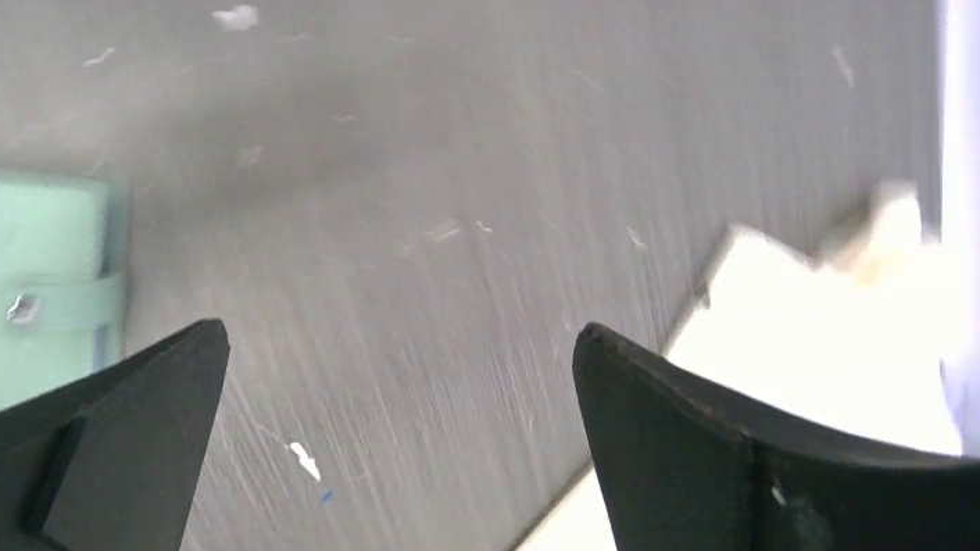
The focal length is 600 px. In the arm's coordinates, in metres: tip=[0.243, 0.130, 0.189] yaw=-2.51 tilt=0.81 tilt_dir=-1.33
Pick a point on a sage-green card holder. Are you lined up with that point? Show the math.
Sage-green card holder: at (15, 301)
Where the gripper would land, going straight down: (274, 251)
Offset right in the picture ≈ -0.118 m
Offset up in the picture ≈ -0.018 m
Picture right, in the arm's axes = (cos(yaw), sin(yaw)) = (cos(-2.51), sin(-2.51)) = (-0.807, -0.590)
Picture up, in the arm's axes = (-sin(yaw), cos(yaw)) = (0.590, -0.807)
Move = offset right × picture right + offset up × picture up = -0.118 × (-0.807, -0.590) + (-0.018) × (0.590, -0.807) = (0.085, 0.084) m
New position = tip + move = (0.243, 0.130) + (0.085, 0.084) = (0.328, 0.214) m
Length of the move = √(0.085² + 0.084²) = 0.120 m
Lined up (within 0.02 m)? 0.120 ≥ 0.02, so no
